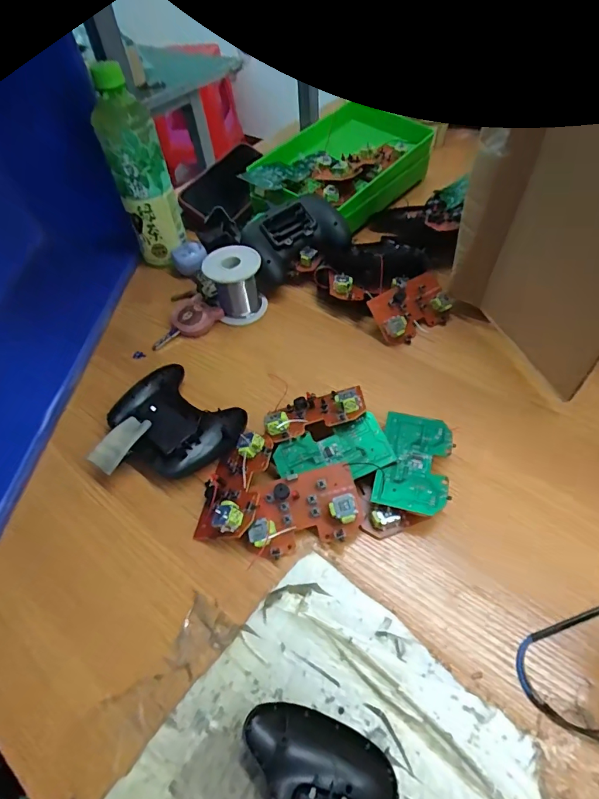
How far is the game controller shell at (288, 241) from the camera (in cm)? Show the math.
Edge pixels: (258, 274), (349, 229)
Actual span ≈ 12.1 cm
Span in pixels = √((349 - 258)² + (274 - 229)²) = 102 px
Focal length ≈ 440 px
Distance = focal length · actual span / span in pixels = 440 · 12.1 / 102 = 52.2 cm
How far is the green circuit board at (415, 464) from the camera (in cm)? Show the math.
Edge pixels: (426, 417), (408, 513)
Actual span ≈ 7.9 cm
Span in pixels = √((426 - 408)² + (513 - 417)²) = 98 px
Distance = focal length · actual span / span in pixels = 440 · 7.9 / 98 = 35.5 cm
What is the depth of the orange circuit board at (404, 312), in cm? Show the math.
Edge pixels: (377, 328), (444, 292)
Actual span ≈ 8.1 cm
Span in pixels = √((444 - 377)² + (328 - 292)²) = 76 px
Distance = focal length · actual span / span in pixels = 440 · 8.1 / 76 = 46.9 cm
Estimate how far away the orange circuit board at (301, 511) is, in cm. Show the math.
Edge pixels: (245, 534), (361, 503)
Actual span ≈ 9.3 cm
Span in pixels = √((361 - 245)² + (534 - 503)²) = 120 px
Distance = focal length · actual span / span in pixels = 440 · 9.3 / 120 = 34.1 cm
